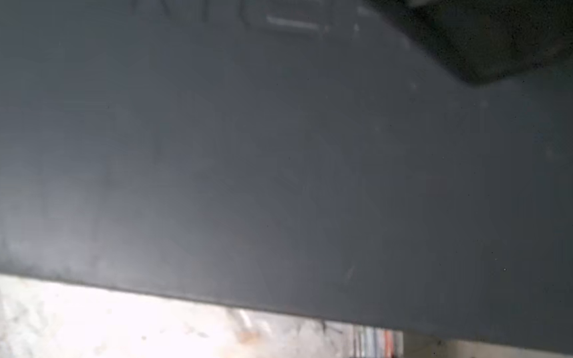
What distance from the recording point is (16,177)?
90mm

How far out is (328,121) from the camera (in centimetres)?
7.9

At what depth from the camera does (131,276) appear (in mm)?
86

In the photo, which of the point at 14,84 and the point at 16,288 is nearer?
the point at 14,84

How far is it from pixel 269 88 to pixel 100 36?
0.097ft

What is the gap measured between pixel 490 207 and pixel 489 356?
3.9 cm

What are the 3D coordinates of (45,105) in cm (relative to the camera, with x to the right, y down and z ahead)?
(-3.9, -1.1, 8.9)

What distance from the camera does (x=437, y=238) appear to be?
7.5 cm

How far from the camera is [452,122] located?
0.248 ft

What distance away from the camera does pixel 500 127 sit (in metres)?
0.074

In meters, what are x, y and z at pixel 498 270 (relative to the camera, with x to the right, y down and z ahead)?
(0.038, 0.015, 0.073)

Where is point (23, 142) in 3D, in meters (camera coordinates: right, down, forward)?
(-0.043, -0.005, 0.089)

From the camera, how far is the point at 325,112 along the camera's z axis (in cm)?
8.0

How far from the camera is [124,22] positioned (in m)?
0.086

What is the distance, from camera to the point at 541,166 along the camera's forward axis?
7.2 centimetres

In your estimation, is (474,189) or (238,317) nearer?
(474,189)

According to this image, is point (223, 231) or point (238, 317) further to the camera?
point (238, 317)

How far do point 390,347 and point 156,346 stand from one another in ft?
0.185

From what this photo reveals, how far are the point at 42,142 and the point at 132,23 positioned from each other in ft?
0.081

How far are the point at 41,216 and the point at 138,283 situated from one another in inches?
0.79
